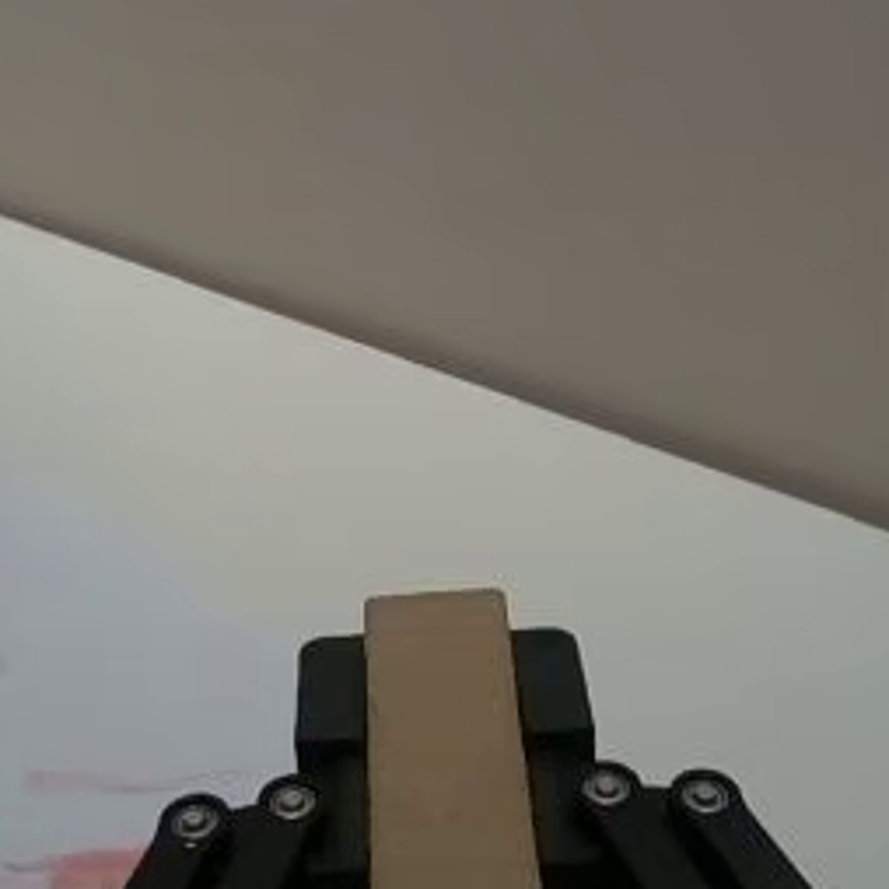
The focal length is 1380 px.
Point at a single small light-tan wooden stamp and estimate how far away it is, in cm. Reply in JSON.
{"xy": [449, 778], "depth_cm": 14.3}
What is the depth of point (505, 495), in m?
0.409
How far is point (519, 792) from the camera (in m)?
0.142
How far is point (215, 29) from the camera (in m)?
0.465
